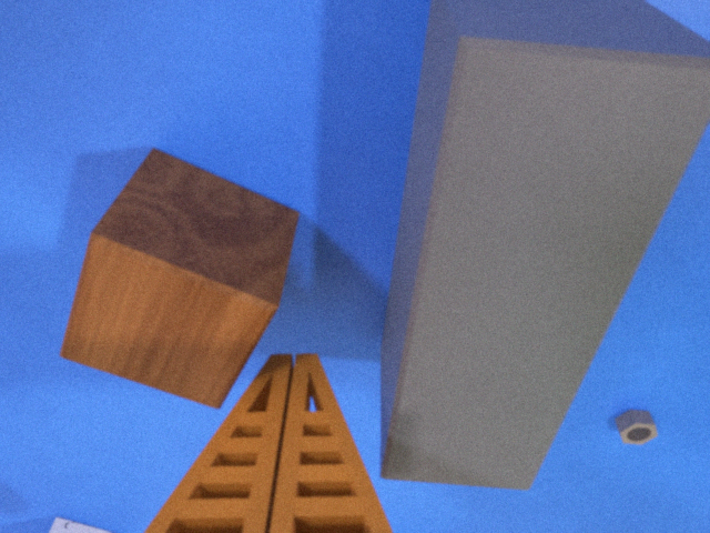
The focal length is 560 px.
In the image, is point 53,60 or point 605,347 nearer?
point 53,60

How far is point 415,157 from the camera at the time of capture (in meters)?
0.101

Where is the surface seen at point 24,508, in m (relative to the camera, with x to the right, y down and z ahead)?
(-0.125, 0.091, 0.211)

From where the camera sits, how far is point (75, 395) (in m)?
0.168

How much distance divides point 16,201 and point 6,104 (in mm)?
24

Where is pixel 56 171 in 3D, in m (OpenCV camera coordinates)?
(-0.065, -0.021, 0.121)

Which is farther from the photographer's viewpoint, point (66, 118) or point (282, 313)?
point (282, 313)

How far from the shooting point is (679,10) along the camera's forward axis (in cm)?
9.7

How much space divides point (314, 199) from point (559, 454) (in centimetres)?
11.8

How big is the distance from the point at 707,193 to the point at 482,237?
0.228 ft

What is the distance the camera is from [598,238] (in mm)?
78

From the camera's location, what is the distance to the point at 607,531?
0.670 feet

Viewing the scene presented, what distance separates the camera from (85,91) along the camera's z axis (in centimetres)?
11.0

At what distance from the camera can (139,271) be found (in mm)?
94

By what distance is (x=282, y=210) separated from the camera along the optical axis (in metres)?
0.121

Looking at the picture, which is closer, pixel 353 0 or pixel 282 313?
pixel 353 0

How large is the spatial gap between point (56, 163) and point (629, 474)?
0.189 meters
